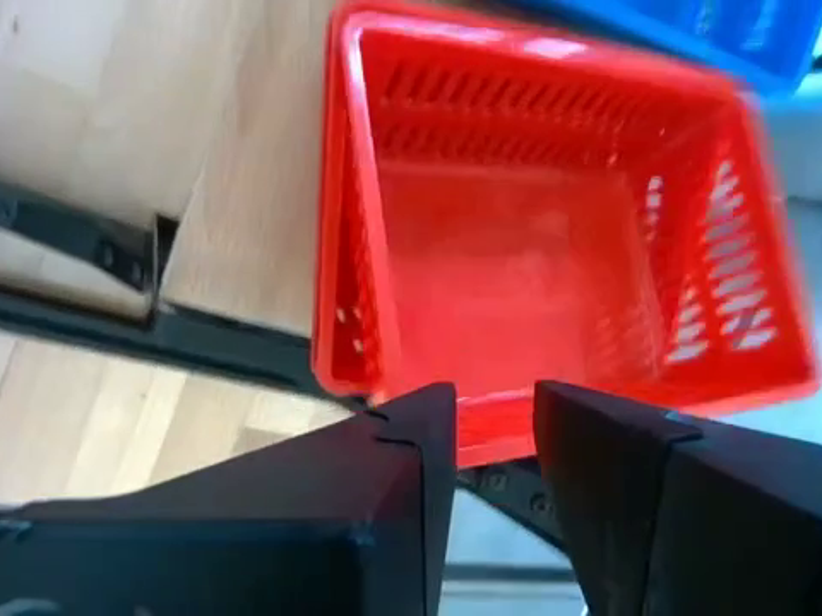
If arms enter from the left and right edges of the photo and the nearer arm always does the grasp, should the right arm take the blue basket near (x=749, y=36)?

Yes.

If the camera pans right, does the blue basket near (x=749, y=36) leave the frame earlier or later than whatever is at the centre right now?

Later.

